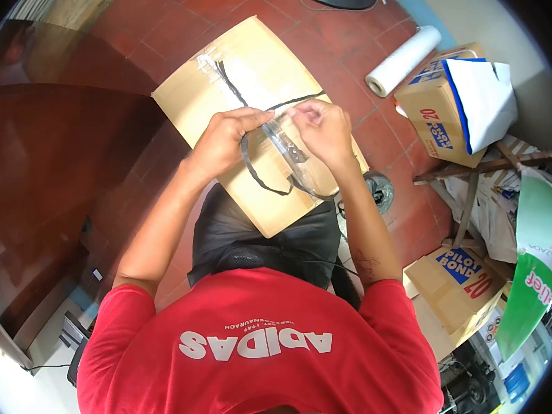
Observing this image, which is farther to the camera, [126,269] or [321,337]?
[126,269]

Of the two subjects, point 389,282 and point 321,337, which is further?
point 389,282

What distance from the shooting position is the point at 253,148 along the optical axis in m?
0.422

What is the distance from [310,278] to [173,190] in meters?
0.363

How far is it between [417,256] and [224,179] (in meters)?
0.965

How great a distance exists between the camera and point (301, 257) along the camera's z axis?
48.8 centimetres

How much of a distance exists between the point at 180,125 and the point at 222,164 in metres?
0.213

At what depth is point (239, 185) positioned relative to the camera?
17.80 inches

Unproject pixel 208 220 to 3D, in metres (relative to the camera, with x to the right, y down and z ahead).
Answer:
(-0.176, 0.035, 0.534)

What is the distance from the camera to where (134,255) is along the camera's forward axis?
0.852ft

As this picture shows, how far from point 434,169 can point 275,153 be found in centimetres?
66.0

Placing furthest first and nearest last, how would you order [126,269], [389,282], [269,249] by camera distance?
[269,249] > [389,282] > [126,269]

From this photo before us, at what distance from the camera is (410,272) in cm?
83.1

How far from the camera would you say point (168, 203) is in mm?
273

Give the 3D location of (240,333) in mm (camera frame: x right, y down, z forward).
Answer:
(-41, 157, 226)

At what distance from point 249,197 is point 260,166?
0.073 meters

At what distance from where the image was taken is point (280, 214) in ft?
1.547

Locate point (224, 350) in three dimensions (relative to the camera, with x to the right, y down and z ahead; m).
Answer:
(-0.056, 0.163, 0.194)

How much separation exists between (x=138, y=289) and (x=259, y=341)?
0.608 feet

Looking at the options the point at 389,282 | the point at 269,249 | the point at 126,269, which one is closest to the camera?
the point at 126,269

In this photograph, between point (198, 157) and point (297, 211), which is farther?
point (297, 211)

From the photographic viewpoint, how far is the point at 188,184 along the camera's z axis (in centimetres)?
27.6

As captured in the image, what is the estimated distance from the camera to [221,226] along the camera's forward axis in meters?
0.524
